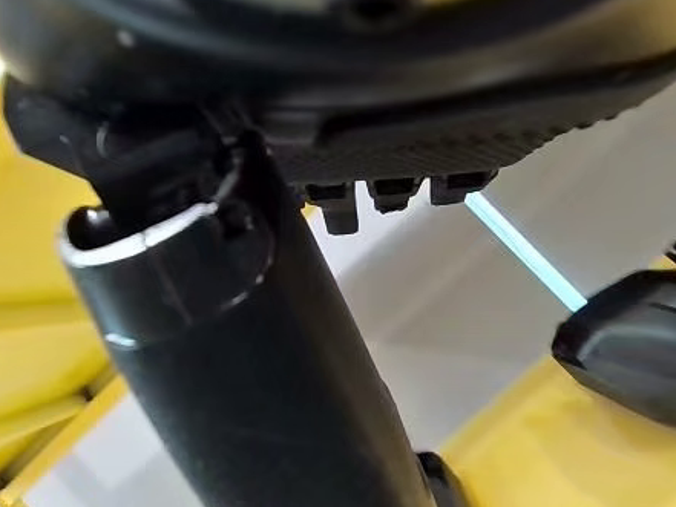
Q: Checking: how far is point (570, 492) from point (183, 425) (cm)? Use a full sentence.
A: The 3D distance between point (570, 492) and point (183, 425) comes to 32 centimeters.
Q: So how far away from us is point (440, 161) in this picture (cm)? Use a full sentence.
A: Point (440, 161) has a depth from the camera of 8 centimeters.
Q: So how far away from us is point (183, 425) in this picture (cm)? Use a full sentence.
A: The distance from the camera to point (183, 425) is 6 centimeters.
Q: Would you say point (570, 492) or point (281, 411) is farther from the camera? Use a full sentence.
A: Between point (570, 492) and point (281, 411), the one lying at greater depth is point (570, 492).
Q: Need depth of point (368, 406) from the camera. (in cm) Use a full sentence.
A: Along the camera's viewing axis, point (368, 406) is 7 centimeters out.
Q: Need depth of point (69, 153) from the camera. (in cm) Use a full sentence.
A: Looking through the camera, point (69, 153) is about 6 centimeters away.
